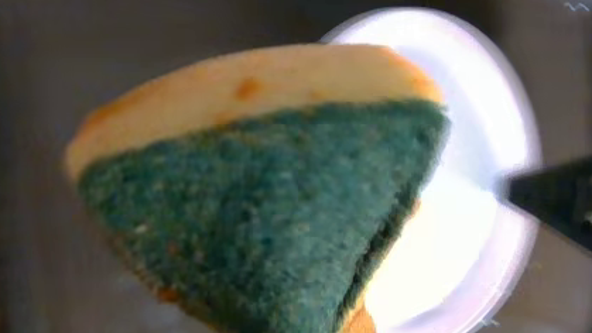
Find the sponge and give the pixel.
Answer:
[269, 212]

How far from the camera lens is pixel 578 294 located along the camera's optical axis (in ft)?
1.134

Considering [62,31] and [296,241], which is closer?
[296,241]

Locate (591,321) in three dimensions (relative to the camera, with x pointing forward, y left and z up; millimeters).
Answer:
(354, -236, -123)

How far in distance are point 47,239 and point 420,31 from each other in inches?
8.40

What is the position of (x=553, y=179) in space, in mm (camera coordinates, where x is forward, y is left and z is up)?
(269, -152, -8)

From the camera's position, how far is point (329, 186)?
0.069 m

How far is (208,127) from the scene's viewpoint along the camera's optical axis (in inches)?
2.64

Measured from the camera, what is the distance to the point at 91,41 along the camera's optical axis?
0.620 ft

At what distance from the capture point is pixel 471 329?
0.941 ft

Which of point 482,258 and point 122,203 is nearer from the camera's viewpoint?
point 122,203

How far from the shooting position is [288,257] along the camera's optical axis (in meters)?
0.069

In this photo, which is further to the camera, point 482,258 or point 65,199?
point 482,258

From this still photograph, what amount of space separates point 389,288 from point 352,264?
0.632 feet

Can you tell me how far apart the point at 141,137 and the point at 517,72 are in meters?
0.305

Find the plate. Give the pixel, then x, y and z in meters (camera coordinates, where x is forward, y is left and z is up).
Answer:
(476,198), at (0.286, -0.113, -0.020)

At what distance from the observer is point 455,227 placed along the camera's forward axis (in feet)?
0.910

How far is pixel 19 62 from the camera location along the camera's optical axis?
17.7cm

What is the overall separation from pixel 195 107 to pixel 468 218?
24.8 centimetres
